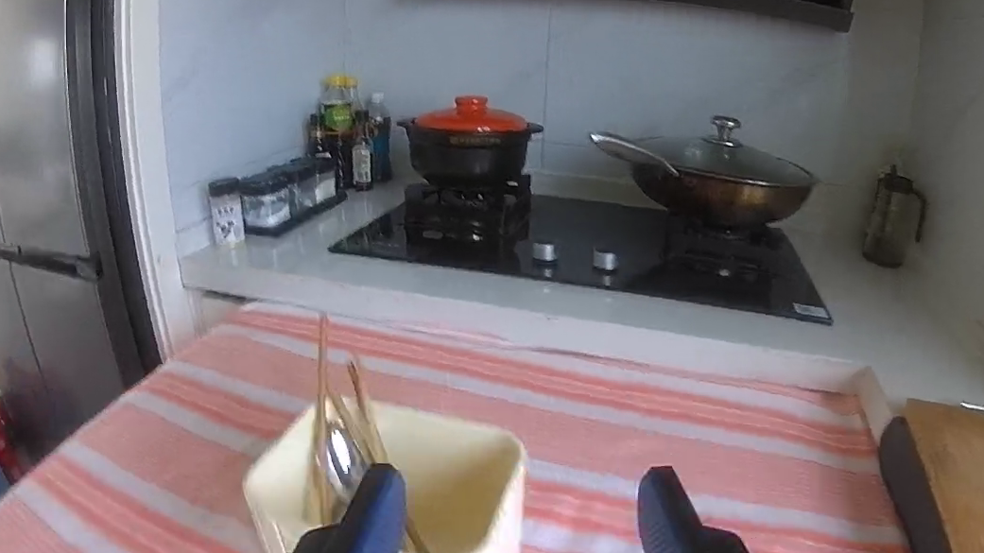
Q1. Moving the wok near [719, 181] horizontally to reach the red-lidded pot near [468, 144]: right or left?
1. right
2. left
A1. 2. left

Q2. Would the red-lidded pot near [468, 144] be too wide to fit between fingers spread 3.6 inches apart?
1. No
2. Yes
A2. 2. Yes

